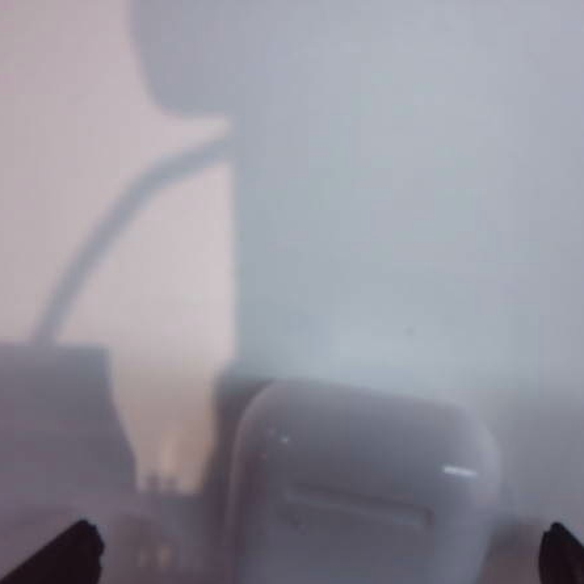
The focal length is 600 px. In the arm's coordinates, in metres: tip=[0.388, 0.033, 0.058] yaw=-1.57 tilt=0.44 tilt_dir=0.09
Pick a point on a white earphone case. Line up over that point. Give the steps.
White earphone case: pixel (361, 526)
Where the gripper would land: (323, 545)
Gap right in the picture ≈ 0.006 m
Gap up in the picture ≈ 0.005 m
Picture right, in the arm's axes = (cos(yaw), sin(yaw)) = (cos(-1.57), sin(-1.57)) = (0.001, -1.000)
Picture up, in the arm's axes = (-sin(yaw), cos(yaw)) = (1.000, 0.001)
Move = gap right * picture right + gap up * picture up = 0.006 * (0.001, -1.000) + 0.005 * (1.000, 0.001) = (0.005, -0.006) m
New position = tip + move = (0.388, 0.033) + (0.005, -0.006) = (0.393, 0.027) m
Length of the move = sqrt(0.005^2 + (-0.006)^2) = 0.008 m
Already lined up (within 0.02 m)? 0.008 < 0.02, so yes
